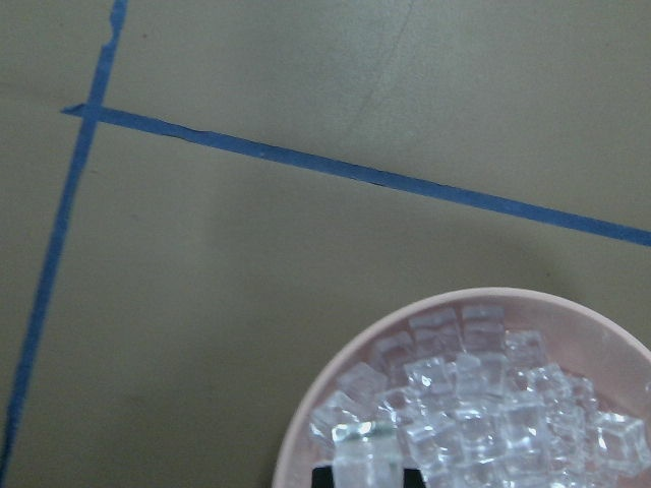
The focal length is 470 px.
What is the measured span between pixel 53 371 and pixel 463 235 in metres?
0.28

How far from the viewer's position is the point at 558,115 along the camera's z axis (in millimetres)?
317

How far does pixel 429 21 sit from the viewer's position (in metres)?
0.32

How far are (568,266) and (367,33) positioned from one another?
8.08 inches

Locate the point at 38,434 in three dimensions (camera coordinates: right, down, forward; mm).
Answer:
(-179, 119, 291)

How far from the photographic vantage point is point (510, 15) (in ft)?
1.05

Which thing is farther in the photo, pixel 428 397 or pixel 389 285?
pixel 389 285

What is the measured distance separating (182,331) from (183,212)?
76mm

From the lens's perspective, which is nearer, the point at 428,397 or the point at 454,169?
the point at 428,397

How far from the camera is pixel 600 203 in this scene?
31.4 cm

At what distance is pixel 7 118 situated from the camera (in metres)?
0.30

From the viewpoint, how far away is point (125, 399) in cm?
29.4

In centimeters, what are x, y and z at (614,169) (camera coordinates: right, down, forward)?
(19.4, -4.9, 31.6)

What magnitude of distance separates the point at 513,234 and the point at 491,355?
0.10 m

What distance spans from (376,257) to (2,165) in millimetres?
249

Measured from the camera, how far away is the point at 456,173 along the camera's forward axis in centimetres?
31.2

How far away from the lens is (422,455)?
9.60 inches

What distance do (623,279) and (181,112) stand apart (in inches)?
12.26

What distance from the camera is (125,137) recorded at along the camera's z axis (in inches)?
12.03

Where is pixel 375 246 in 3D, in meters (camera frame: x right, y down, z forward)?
(0.032, 0.003, 0.306)

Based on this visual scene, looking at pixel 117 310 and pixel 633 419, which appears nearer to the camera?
pixel 633 419
